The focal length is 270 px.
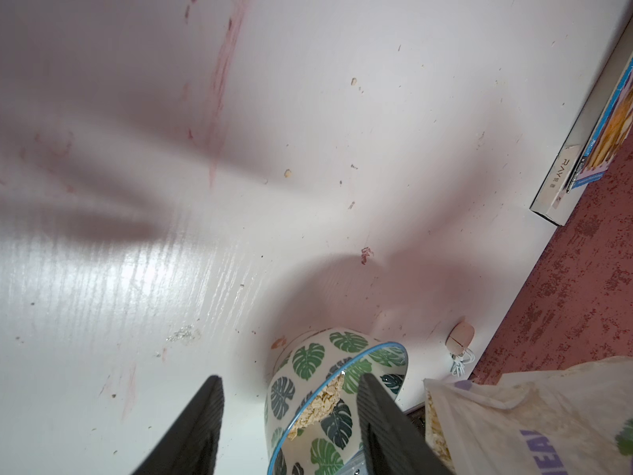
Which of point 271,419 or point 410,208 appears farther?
point 410,208

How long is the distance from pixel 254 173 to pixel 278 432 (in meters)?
0.130

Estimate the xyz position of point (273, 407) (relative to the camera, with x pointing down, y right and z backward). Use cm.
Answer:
(9.5, -2.6, -15.9)

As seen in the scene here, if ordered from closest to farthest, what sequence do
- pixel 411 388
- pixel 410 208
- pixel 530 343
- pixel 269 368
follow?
pixel 269 368
pixel 410 208
pixel 411 388
pixel 530 343

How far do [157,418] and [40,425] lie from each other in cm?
5.6

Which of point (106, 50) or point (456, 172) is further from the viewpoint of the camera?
point (456, 172)

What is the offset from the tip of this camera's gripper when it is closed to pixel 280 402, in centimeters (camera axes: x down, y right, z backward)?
(4.0, -1.2, -6.0)

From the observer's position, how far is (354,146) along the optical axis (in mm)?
167

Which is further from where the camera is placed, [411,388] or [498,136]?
[411,388]

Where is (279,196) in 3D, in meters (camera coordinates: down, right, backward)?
(-0.021, -0.021, -0.147)

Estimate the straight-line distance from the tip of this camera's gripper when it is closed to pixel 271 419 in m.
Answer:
0.082

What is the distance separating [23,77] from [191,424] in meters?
0.108

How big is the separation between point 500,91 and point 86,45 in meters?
0.295

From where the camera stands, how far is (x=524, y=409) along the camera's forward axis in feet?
0.551

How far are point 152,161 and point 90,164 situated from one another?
0.068ft

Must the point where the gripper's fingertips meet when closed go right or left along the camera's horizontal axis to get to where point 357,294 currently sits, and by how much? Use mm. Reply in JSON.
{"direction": "right", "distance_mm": 43}

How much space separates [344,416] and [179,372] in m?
0.146

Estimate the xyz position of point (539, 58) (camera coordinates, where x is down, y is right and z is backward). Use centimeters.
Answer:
(-15.5, 20.5, -26.8)

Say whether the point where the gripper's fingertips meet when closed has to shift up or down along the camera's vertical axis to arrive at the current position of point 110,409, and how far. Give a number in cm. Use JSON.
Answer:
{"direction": "down", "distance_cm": 3.5}

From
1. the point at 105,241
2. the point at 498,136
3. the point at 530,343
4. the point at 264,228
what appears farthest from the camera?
the point at 530,343

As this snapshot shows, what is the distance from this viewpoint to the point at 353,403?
23.1cm

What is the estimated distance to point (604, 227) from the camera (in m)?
0.596

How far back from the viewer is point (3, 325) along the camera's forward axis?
9.1 cm

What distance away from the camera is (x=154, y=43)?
0.089 m

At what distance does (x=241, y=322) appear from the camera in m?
0.164

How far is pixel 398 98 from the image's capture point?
0.573ft

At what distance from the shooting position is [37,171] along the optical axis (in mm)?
82
